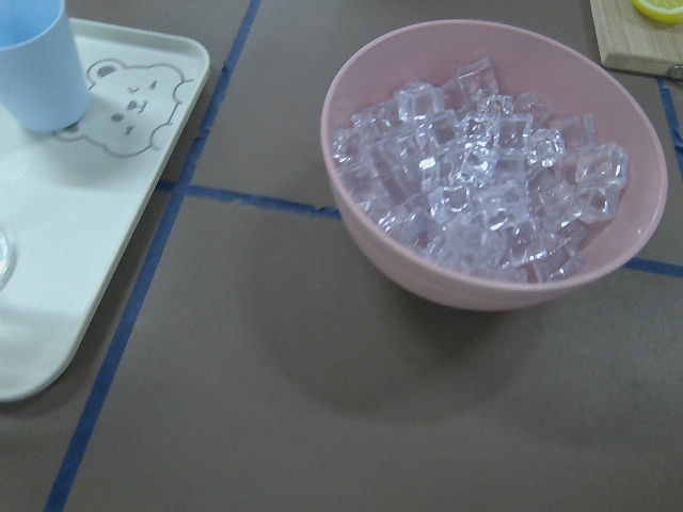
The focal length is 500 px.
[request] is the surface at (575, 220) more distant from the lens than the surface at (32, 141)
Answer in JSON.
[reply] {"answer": false}
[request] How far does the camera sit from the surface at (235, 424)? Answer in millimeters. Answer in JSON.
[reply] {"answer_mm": 293}
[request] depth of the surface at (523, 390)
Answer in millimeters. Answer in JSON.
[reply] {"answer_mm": 316}
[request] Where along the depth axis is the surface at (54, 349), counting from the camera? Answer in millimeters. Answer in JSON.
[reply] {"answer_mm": 305}
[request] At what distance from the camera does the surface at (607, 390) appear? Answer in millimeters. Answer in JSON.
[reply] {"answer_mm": 319}
